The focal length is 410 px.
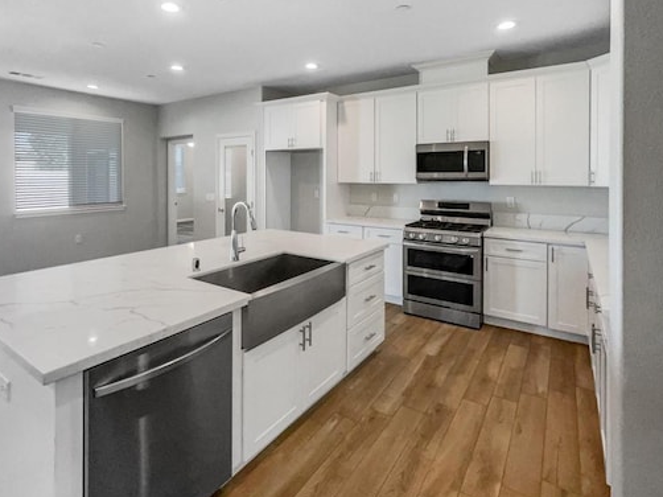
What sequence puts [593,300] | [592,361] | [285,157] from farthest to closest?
[285,157], [592,361], [593,300]

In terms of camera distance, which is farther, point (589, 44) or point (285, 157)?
point (285, 157)

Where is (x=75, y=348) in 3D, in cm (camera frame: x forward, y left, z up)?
(119, 78, -30)

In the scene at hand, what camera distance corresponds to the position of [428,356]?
3.40m

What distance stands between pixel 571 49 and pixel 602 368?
10.8 ft

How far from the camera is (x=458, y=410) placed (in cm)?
262

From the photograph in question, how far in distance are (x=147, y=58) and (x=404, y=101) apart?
2.80 meters

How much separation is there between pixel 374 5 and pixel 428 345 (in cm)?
273

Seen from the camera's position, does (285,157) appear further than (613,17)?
Yes

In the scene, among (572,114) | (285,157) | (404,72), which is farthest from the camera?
(285,157)

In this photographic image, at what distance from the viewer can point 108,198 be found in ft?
20.5

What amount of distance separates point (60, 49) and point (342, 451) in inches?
171

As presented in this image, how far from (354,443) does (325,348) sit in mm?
560

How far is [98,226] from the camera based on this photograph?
6.11m

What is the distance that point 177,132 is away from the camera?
255 inches

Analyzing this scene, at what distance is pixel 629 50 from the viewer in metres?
1.26

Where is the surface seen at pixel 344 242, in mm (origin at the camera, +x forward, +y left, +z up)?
(3214, -89, 50)

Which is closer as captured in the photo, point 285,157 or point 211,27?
point 211,27

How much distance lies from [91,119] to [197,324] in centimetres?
581

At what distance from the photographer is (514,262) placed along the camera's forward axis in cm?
390

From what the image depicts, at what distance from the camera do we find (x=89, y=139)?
232 inches

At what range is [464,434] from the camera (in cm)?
239

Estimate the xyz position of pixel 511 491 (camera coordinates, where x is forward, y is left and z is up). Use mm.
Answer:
(1974, -819, -1111)
